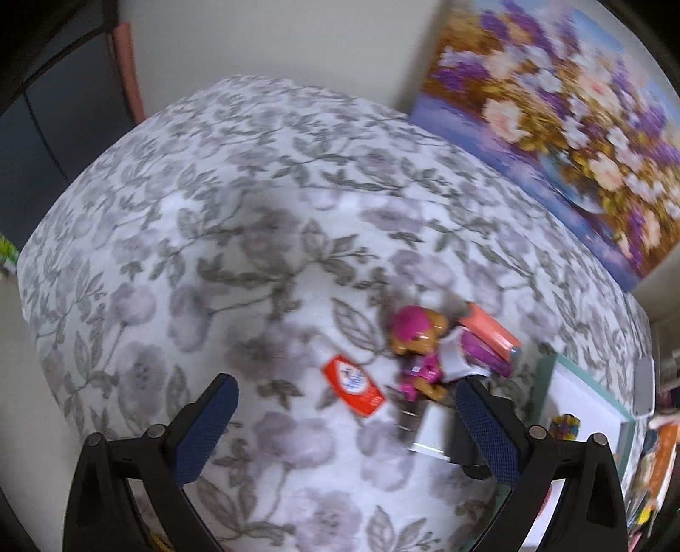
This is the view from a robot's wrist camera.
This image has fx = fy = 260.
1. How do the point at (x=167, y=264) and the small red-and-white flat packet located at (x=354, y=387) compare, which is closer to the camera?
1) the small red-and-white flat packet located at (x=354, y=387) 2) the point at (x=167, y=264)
1)
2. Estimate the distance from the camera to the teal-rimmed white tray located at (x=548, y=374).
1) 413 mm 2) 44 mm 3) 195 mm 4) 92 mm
3)
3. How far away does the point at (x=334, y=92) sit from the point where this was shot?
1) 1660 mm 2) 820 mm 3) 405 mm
3)
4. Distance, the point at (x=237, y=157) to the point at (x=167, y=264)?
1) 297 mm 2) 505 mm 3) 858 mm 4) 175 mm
4)
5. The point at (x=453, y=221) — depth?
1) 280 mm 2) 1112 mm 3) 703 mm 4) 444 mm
1)
